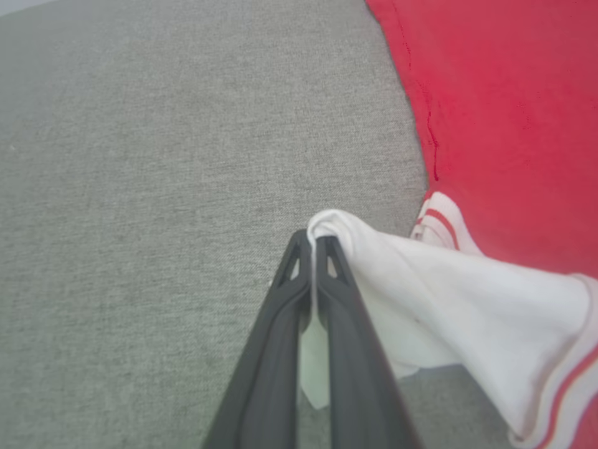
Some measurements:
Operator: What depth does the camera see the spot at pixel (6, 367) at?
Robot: 13.2 centimetres
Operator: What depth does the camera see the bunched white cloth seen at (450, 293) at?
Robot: 9.6 centimetres
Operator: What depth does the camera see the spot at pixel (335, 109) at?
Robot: 17.2 centimetres
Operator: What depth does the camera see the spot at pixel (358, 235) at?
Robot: 9.9 centimetres
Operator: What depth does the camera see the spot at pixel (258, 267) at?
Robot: 13.6 centimetres
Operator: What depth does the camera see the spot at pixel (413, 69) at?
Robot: 18.0 centimetres
